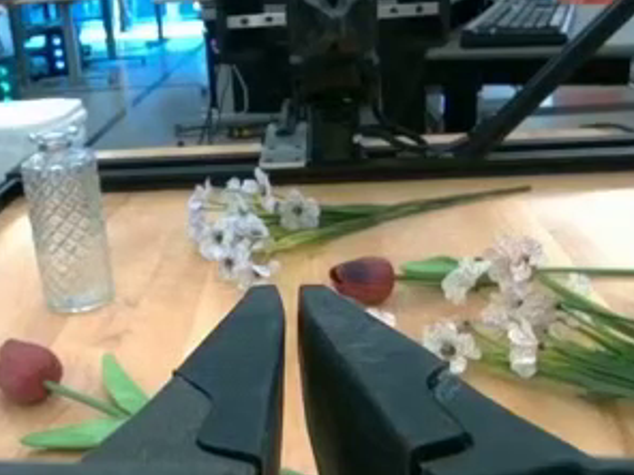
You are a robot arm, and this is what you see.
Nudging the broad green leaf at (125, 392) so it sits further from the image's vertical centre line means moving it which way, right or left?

left

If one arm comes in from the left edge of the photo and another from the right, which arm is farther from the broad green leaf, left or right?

right

